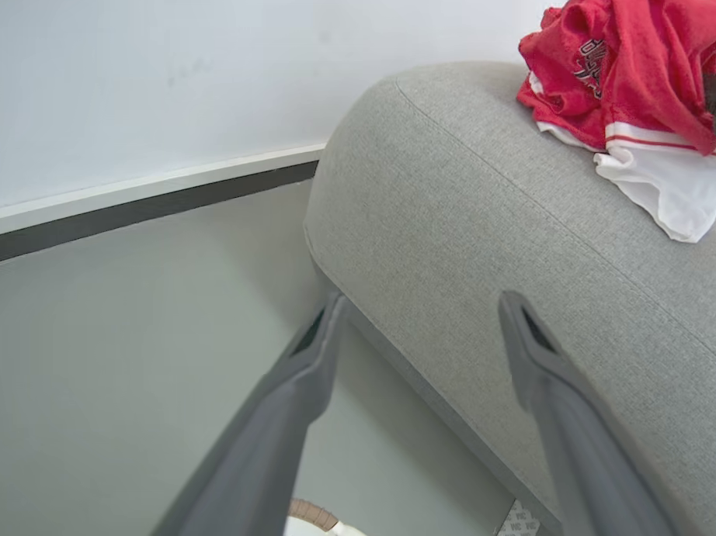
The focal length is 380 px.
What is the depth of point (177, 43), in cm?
40.4
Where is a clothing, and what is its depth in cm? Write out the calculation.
Pixel: (613, 56)
Endpoints: (527, 75), (712, 117)
Size in the image = √((712 − 527)² + (117 − 75)²) = 190 px
Physical size ≈ 15.9 cm
Depth = focal length × physical size ÷ size in the image = 380 × 15.9 ÷ 190 = 31.8 cm
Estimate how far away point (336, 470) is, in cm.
41.7
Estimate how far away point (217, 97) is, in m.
0.484
